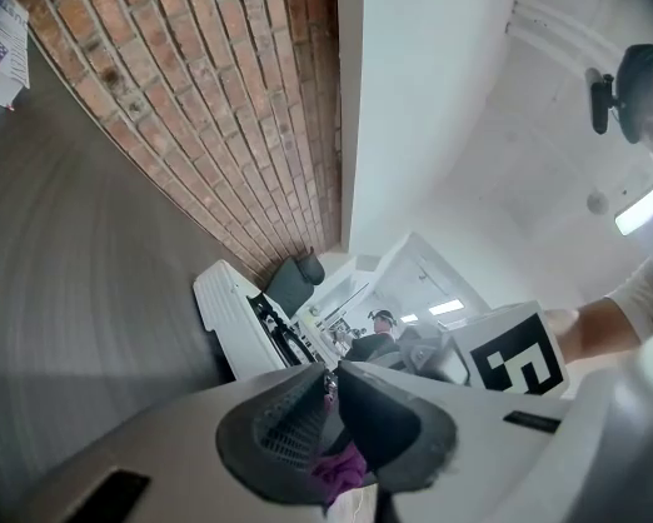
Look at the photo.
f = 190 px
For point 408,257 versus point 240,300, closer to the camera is point 240,300.
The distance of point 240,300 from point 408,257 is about 13 ft.
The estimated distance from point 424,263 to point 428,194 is 6 ft.
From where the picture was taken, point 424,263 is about 11 ft away.
